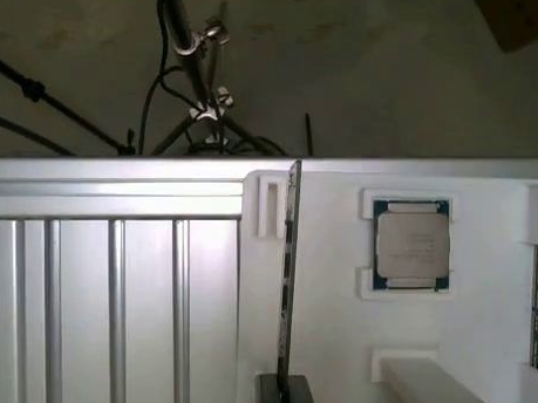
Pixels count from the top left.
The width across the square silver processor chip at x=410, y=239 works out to 0.043 m.
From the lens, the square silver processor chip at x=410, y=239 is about 0.264 m away.
